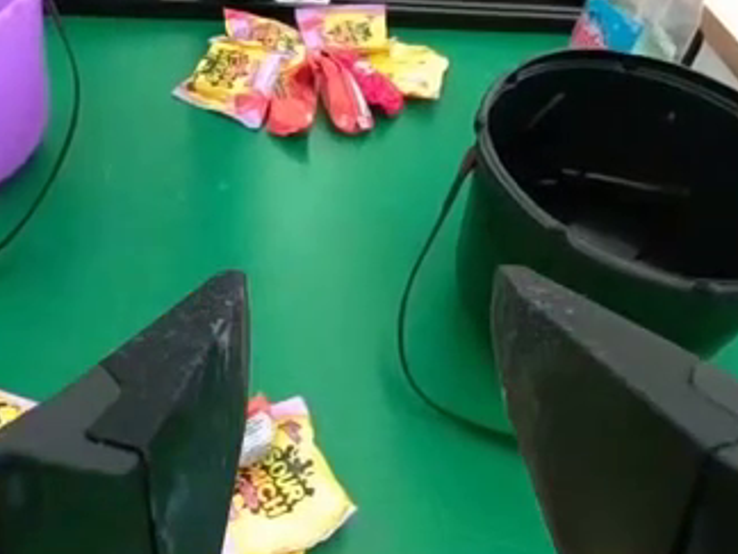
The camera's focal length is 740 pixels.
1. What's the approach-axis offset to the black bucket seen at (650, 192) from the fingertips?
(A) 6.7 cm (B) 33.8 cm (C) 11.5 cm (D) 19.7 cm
(B) 33.8 cm
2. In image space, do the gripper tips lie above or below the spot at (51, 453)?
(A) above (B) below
(A) above
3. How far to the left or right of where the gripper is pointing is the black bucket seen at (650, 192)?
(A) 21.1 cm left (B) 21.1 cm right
(B) 21.1 cm right
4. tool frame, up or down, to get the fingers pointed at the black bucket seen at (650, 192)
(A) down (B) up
(A) down
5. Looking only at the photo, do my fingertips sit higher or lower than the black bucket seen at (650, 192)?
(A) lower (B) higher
(A) lower
